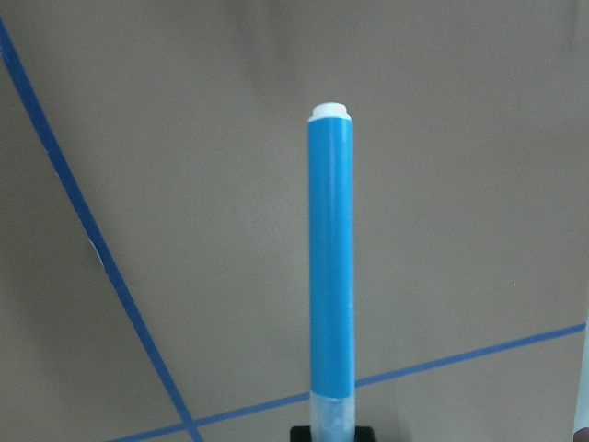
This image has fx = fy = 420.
The distance between the lens and the point at (61, 190) is 306 mm.
The point at (335, 296) has a depth from the camera of 126 mm.
Relative to the camera, the point at (537, 343) sits at a depth of 423 mm.
Relative to the camera, the point at (260, 185) sits at a depth of 321 mm.
The point at (188, 362) lies at roughly 388 mm from the camera.
